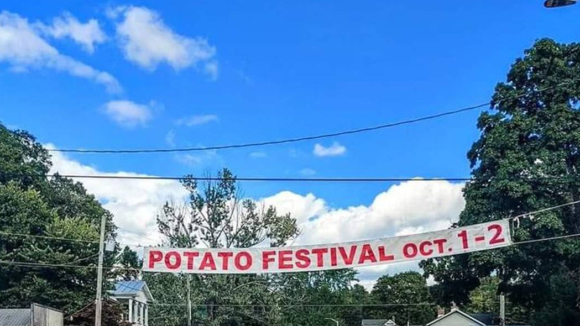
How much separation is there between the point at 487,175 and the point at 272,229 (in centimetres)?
2074

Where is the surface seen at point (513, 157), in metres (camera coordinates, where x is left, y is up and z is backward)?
(-8.51, 0.20, -31.96)

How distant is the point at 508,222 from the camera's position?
17.8 metres

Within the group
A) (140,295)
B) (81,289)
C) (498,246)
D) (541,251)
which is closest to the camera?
(498,246)

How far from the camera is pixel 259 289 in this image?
50677mm

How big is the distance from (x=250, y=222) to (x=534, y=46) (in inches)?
925

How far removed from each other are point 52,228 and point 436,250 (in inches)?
1353

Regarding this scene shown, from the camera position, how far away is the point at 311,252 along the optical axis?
59.9 feet

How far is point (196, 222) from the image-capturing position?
5232 centimetres

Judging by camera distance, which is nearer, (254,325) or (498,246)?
(498,246)

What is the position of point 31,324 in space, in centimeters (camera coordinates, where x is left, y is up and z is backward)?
(1002, -626, -3278)

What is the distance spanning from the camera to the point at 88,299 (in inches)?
1823

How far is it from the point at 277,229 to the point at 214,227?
4.02 meters

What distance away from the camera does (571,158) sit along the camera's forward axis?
31947 millimetres

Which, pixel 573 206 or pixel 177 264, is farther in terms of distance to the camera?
pixel 573 206

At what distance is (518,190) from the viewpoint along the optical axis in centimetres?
3096

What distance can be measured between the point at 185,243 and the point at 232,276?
3477 millimetres

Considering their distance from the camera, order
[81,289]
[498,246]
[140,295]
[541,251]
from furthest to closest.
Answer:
[140,295] → [81,289] → [541,251] → [498,246]

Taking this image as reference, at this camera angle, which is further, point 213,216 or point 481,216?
point 213,216

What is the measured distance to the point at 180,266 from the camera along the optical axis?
1852cm

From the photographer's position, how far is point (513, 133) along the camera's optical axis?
3245 cm

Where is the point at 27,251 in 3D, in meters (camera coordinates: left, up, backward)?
(14.70, -4.97, -47.29)

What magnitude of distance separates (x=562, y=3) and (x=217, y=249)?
9.32 m
